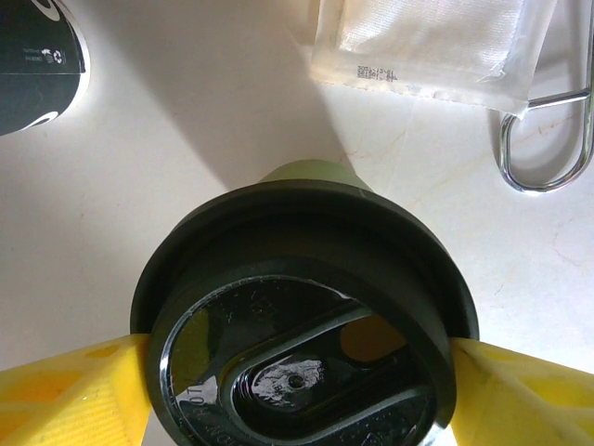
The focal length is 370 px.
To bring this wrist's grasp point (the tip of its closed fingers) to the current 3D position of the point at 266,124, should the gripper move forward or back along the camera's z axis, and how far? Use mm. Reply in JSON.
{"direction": "forward", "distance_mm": 87}

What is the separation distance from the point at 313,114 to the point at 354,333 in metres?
0.12

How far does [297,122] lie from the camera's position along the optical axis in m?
0.18

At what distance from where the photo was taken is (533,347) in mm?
214

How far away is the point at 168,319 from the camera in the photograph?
0.08m

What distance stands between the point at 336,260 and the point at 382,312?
0.045 feet

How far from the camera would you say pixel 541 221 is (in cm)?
18.6

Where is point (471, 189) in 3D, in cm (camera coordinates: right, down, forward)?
(8.9, -1.7, 18.4)

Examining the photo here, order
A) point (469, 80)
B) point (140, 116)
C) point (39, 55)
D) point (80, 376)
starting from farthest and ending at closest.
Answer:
point (140, 116), point (469, 80), point (39, 55), point (80, 376)

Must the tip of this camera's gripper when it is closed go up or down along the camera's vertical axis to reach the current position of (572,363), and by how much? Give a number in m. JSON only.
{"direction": "down", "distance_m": 0.050}

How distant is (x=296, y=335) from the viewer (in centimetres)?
7.9

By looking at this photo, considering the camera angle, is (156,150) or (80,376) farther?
(156,150)

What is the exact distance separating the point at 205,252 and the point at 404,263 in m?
0.04

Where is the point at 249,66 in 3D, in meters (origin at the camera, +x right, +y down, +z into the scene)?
(-0.022, -0.074, 0.172)

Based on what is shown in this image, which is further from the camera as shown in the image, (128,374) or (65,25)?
(65,25)

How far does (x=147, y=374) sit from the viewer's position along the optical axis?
8.5 cm

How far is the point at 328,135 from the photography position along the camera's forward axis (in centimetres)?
18.0

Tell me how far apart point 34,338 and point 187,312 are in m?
0.24

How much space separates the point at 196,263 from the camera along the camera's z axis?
0.08 metres

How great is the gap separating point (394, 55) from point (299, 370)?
140 mm

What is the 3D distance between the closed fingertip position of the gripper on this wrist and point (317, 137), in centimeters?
11.6

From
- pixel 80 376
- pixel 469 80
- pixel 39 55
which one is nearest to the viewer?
pixel 80 376

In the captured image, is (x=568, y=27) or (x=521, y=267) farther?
(x=521, y=267)

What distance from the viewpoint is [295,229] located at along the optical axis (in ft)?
0.26

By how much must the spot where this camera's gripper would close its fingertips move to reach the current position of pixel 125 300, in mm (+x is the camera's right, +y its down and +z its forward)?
(-108, 15, 134)

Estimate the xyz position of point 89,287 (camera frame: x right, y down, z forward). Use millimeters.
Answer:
(-129, 40, 227)
